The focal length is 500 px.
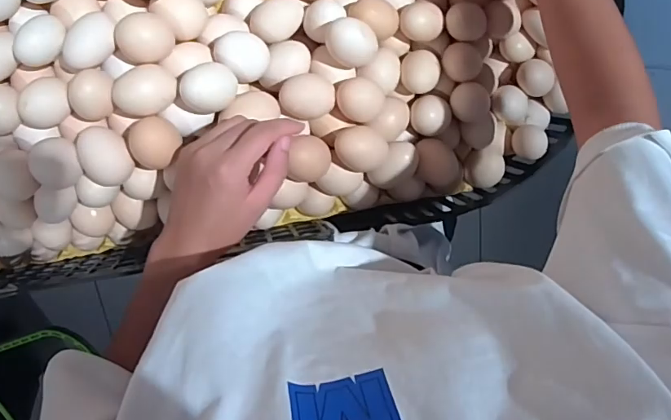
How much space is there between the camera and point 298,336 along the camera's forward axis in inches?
11.58

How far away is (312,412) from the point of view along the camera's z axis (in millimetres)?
232

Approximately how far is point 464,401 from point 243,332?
5.05 inches

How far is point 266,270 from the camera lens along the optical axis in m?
0.328

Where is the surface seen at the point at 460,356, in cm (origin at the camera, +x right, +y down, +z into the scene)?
(6.5, 7.6, 24.6)

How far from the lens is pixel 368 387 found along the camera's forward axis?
24.5cm

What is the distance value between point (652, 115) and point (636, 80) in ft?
0.093

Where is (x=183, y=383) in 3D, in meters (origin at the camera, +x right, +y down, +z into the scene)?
(-0.079, 0.087, 0.236)

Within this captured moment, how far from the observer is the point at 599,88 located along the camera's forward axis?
31.5cm

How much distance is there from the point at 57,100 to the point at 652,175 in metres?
0.430

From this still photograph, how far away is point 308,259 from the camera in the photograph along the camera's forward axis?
0.362 metres

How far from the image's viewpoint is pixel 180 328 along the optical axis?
0.260m

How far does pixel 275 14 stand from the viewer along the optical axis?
1.421ft

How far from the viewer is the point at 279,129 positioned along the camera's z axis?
1.169 ft

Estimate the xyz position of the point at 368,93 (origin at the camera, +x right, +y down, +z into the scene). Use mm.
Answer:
(28, -102, 432)
